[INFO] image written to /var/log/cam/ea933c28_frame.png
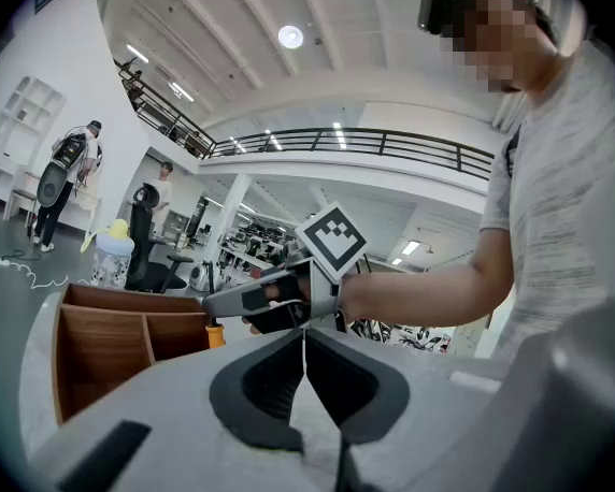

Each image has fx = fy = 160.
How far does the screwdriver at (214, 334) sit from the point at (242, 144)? About 16.5 ft, straight-line.
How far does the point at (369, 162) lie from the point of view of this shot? The point at (369, 162) sits about 7.2 ft away.
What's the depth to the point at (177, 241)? I'd say 15.7 ft.
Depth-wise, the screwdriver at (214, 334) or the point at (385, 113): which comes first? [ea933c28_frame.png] The screwdriver at (214, 334) sits closer.
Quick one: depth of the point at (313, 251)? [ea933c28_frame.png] Looks like 0.5 ft.
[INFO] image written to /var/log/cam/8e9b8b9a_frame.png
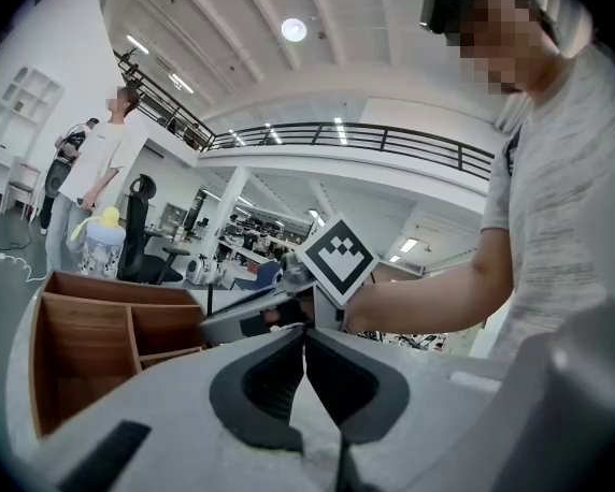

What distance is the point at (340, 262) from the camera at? It's roughly 0.5 ft from the lens.
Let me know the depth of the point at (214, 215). Roughly 10.3 ft from the viewpoint.
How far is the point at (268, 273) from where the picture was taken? The point at (268, 273) sits about 7.5 ft away.
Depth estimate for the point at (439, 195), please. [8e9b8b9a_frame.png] The point at (439, 195) sits about 5.8 ft away.
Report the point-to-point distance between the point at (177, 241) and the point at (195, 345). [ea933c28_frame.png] Best guess: 20.8 ft.
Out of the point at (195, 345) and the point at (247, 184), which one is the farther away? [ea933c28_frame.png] That's the point at (247, 184).
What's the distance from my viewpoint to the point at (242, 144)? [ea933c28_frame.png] I'd say 12.8 ft.
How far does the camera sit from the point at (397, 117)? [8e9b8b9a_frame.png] It's roughly 7.9 ft from the lens.
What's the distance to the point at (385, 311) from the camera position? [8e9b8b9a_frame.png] Depth: 0.6 ft.
